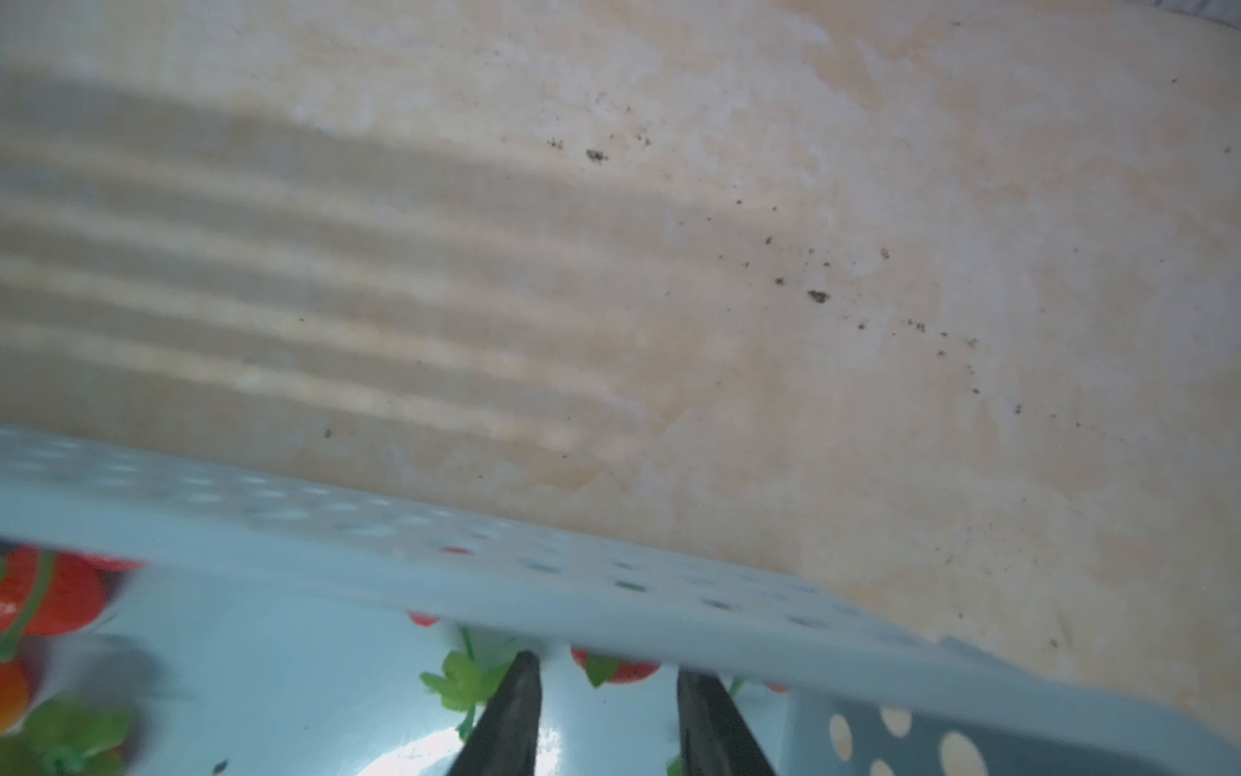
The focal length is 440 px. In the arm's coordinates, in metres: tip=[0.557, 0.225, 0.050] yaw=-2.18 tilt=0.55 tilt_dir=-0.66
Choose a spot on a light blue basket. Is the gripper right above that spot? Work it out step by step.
Light blue basket: at (226, 607)
Where the gripper would land: (612, 602)
Offset right in the image ≈ -0.103 m
Offset up in the image ≈ 0.000 m
Image right, in the arm's axes = (cos(yaw), sin(yaw)) = (cos(-2.18), sin(-2.18)) = (-0.572, -0.820)
Image up, in the arm's axes = (-sin(yaw), cos(yaw)) = (0.820, -0.572)
Move = offset right · image right + offset up · image up = -0.103 · (-0.572, -0.820) + 0.000 · (0.820, -0.572) = (0.059, 0.084) m
Target = tip + move = (0.557, 0.225) + (0.059, 0.084) = (0.616, 0.309) m
Length of the move = √(0.059² + 0.084²) = 0.103 m
Lined up (within 0.02 m)? 0.103 ≥ 0.02, so no
